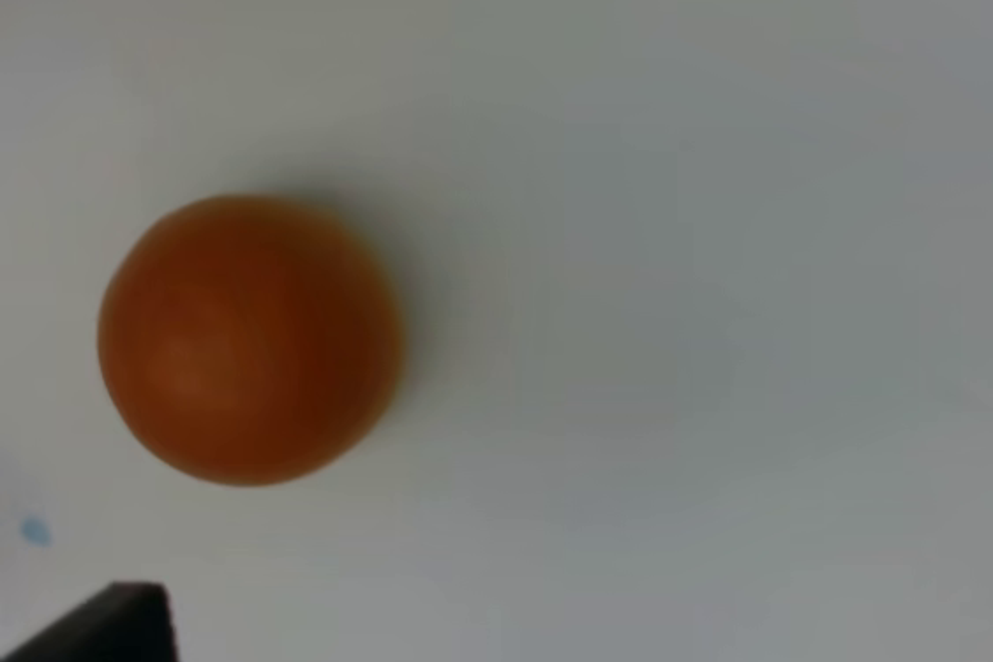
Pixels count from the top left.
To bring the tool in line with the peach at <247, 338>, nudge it left.
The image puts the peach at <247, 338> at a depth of twenty-three centimetres.
